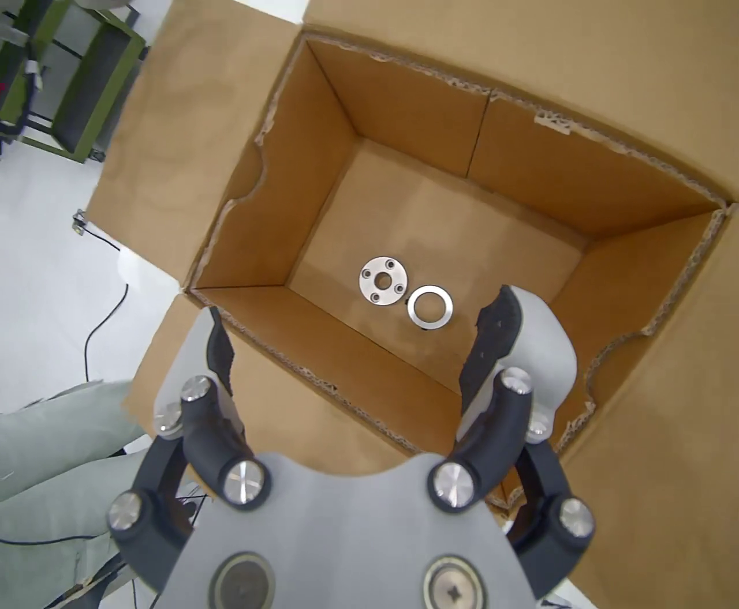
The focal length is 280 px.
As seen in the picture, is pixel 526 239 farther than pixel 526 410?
Yes

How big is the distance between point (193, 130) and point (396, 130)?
0.600 feet

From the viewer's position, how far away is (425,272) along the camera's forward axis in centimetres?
32.3

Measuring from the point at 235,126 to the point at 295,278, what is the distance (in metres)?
0.198

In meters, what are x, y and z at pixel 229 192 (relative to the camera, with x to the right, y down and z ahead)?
(-0.103, -0.084, 0.223)

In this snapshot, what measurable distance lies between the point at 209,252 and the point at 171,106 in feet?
0.400

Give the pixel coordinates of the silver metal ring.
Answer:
(430, 307)

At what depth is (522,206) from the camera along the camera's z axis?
11.27 inches

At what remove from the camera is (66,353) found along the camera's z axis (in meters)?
1.420

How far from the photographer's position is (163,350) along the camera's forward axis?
0.769ft

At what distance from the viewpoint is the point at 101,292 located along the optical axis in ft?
4.468

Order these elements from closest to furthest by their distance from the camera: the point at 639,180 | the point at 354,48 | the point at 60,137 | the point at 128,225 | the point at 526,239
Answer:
the point at 639,180
the point at 354,48
the point at 128,225
the point at 526,239
the point at 60,137

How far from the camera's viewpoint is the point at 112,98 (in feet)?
3.788

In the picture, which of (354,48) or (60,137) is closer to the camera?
(354,48)

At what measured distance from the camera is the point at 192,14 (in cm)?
20.1

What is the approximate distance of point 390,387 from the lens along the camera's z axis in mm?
250

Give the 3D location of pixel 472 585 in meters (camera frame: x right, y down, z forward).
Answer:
(0.021, 0.050, 0.044)

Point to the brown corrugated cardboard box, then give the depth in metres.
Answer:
[405, 121], 0.247 metres

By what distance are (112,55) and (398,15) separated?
167.8 cm
